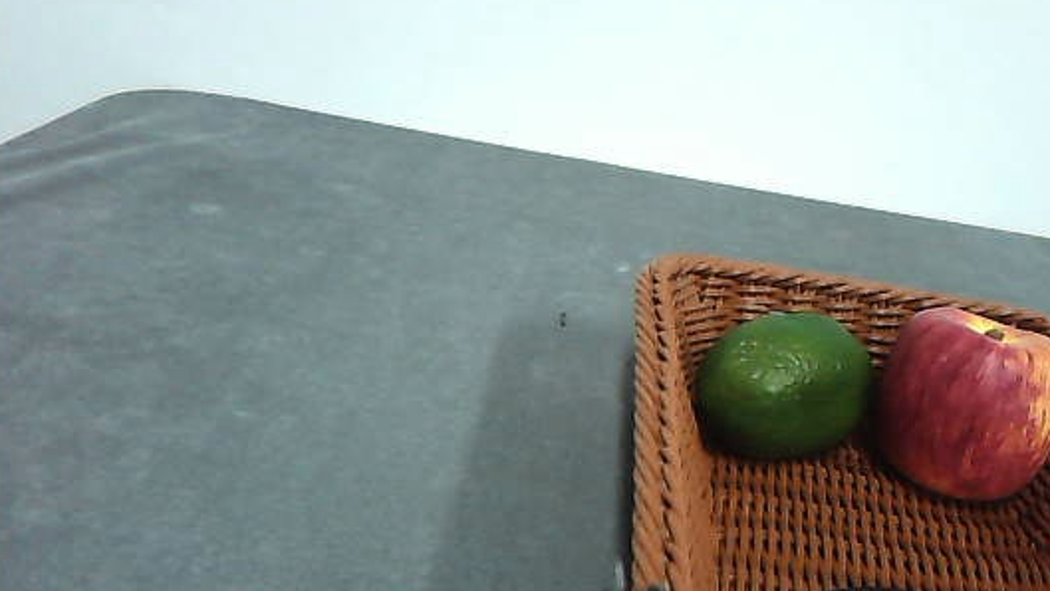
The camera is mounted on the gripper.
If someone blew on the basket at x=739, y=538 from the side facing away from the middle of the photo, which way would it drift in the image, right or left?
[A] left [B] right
[A]
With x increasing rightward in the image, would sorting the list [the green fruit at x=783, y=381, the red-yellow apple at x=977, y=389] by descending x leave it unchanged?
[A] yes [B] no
[B]
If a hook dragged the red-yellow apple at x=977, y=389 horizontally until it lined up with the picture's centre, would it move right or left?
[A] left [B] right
[A]
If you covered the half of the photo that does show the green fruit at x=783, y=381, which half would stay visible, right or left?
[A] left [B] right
[A]
